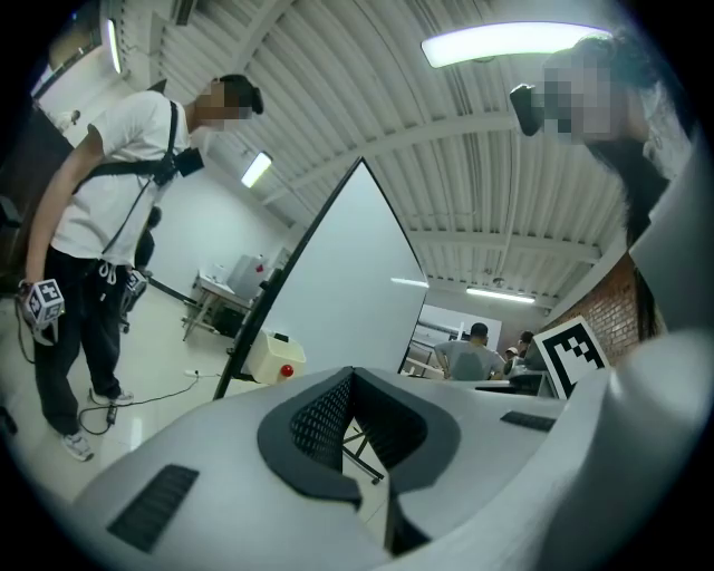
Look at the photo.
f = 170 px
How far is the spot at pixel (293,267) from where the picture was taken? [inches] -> Around 19.0 inches
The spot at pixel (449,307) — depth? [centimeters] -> Around 370.5 centimeters
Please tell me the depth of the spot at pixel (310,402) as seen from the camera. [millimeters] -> Around 64 millimeters
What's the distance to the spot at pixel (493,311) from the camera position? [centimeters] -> Around 318.1 centimeters
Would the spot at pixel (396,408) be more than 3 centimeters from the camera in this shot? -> Yes
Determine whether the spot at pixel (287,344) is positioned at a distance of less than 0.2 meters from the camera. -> No
